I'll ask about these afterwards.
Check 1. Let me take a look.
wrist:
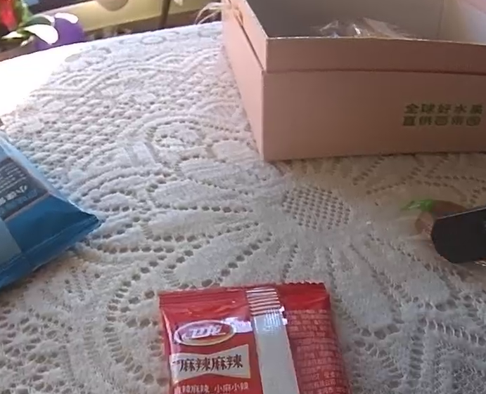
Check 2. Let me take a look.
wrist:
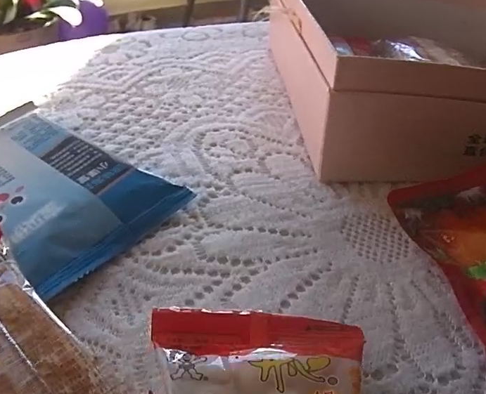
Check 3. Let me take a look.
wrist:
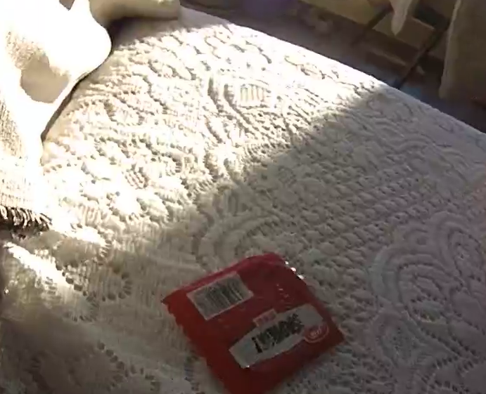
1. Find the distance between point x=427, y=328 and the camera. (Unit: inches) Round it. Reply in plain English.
Roughly 11 inches.
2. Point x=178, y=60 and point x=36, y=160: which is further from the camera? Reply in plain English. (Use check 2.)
Farther: point x=178, y=60
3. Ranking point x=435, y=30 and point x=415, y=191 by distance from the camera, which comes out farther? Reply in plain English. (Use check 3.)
It's point x=435, y=30.
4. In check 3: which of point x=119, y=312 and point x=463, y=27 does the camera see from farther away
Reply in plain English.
I'd go with point x=463, y=27.
